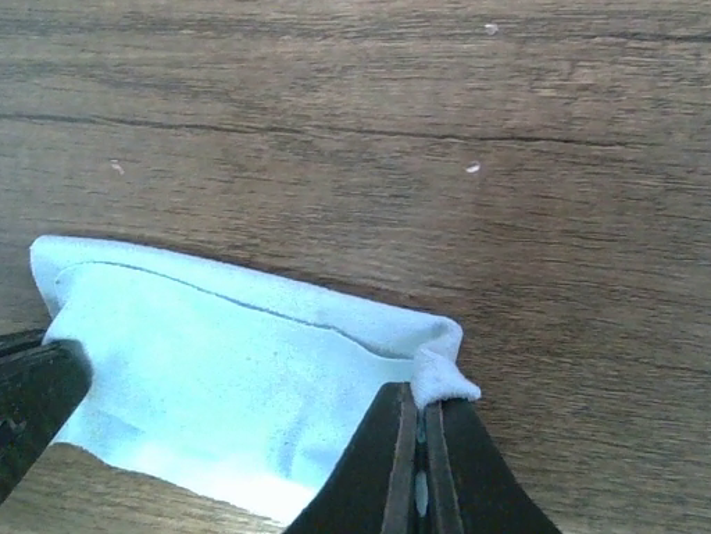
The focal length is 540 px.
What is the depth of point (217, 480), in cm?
12.3
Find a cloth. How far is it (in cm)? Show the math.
Position in the image: (239, 376)
Endpoints: (212, 497), (267, 274)
Span in the image = sqrt((267 - 212)^2 + (497 - 274)^2) = 230 px
Physical span ≈ 5.4 cm
Depth = focal length * physical span / span in the image = 540 * 5.4 / 230 = 12.7 cm
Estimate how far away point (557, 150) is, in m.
0.106
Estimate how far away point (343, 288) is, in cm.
11.6
